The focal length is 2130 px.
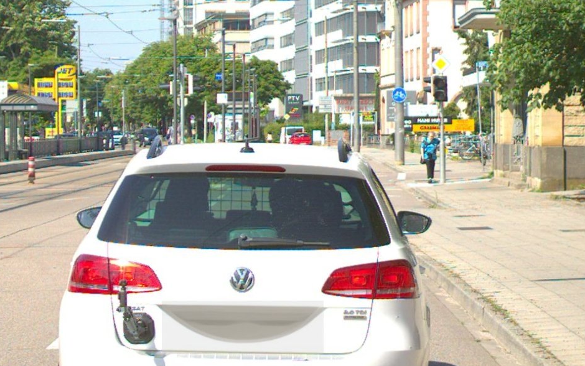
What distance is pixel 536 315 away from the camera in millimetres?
16184

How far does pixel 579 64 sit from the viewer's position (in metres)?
43.2

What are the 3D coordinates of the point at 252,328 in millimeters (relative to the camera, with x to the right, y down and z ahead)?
(-169, 613, 9079)

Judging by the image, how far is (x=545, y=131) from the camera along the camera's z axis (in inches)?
2063

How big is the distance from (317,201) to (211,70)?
171ft

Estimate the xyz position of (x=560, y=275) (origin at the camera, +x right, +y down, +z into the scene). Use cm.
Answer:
(254, 87, 2021)

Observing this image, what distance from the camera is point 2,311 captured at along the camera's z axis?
1769 cm

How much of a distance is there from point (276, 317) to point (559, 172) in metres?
40.8

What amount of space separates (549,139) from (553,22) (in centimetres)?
924

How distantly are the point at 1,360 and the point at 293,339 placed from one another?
5.05 meters

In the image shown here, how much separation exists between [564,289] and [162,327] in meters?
9.86

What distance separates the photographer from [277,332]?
9.02 metres

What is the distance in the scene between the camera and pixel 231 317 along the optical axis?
906 centimetres

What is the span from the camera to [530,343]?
1468cm

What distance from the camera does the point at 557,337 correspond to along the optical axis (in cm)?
1456

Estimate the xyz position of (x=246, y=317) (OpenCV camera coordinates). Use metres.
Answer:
(-0.20, 0.57, 9.05)

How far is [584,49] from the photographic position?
44693mm
